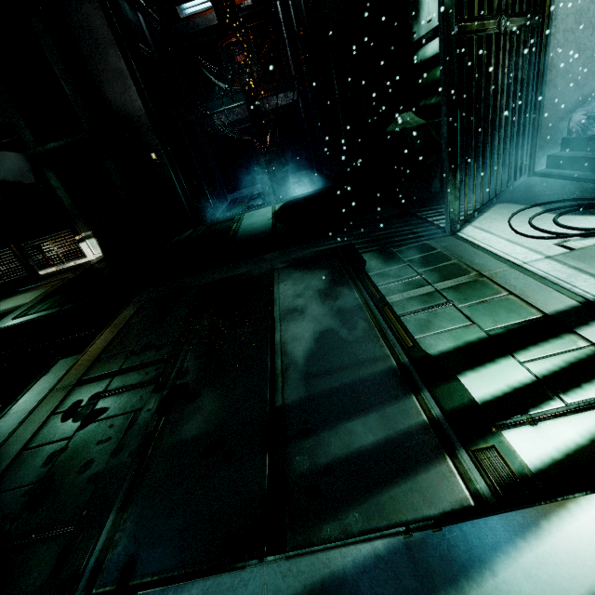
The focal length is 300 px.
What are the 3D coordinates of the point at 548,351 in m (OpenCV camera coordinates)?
(1.17, 0.25, 1.38)

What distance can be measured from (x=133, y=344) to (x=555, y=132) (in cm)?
501

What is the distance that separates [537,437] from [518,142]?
3.68 metres

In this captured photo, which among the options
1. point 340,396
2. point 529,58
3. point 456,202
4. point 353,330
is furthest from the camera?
point 529,58

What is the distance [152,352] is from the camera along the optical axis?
2.36 meters

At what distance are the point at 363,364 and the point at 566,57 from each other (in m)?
4.03

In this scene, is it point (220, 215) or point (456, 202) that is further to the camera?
point (220, 215)

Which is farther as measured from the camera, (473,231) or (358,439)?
(473,231)

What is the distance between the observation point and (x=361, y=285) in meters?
2.37

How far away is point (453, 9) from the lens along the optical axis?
2.02 metres

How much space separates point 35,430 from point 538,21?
5.31 metres

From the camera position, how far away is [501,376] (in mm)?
1336

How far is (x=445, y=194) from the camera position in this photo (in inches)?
104

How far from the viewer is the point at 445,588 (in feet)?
2.67

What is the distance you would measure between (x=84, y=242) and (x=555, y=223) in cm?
839

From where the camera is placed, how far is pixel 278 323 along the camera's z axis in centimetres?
221

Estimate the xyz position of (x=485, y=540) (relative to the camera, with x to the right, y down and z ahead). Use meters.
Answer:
(0.55, 0.72, 0.88)

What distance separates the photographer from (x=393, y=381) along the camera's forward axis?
57.5 inches

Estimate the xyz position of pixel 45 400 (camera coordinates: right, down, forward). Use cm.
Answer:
(-184, 75, 217)

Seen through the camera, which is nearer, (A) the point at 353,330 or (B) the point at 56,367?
(A) the point at 353,330

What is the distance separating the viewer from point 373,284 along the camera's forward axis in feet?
7.66

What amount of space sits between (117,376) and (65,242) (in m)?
6.66

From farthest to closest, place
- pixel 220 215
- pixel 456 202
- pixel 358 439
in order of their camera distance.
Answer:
pixel 220 215 > pixel 456 202 > pixel 358 439
